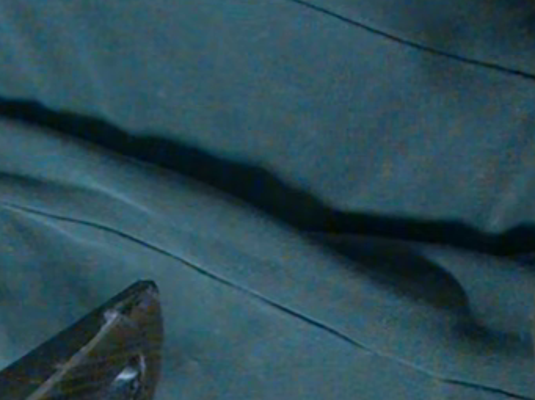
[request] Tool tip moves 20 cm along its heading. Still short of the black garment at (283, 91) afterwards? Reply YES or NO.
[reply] NO
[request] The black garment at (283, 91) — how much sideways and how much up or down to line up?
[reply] left by 2.5 cm and up by 0.1 cm
